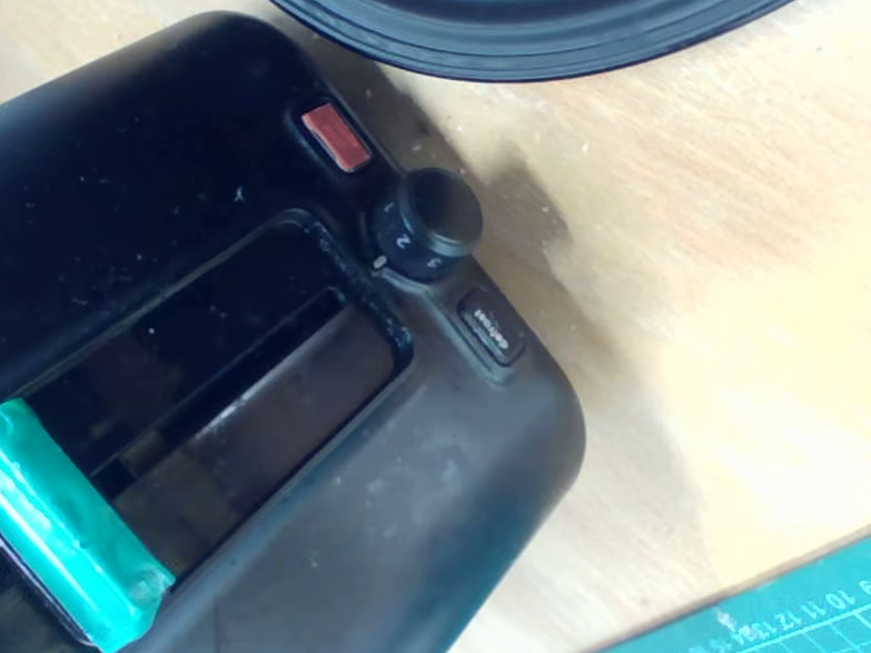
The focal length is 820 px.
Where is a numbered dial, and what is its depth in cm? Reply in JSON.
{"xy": [426, 225], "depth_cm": 27.3}
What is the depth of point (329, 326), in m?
0.260
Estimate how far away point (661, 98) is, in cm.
26.4
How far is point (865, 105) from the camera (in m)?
0.228
